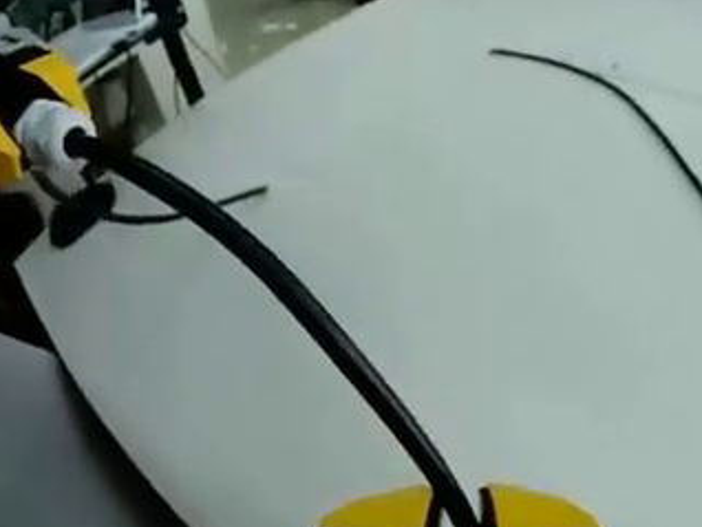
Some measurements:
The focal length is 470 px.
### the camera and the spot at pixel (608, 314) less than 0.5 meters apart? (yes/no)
Yes

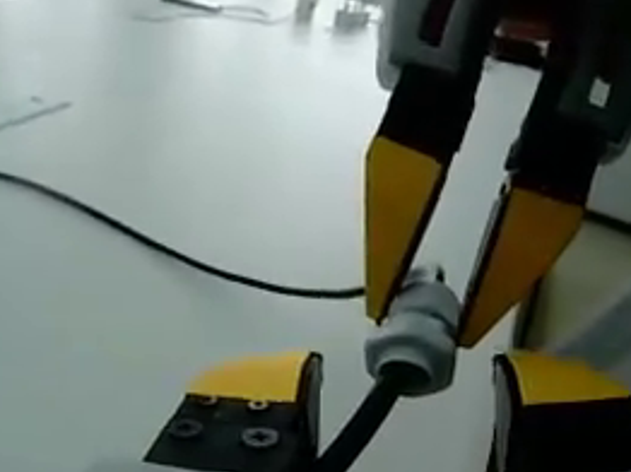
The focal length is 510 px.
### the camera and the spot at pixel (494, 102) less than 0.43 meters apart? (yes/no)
No

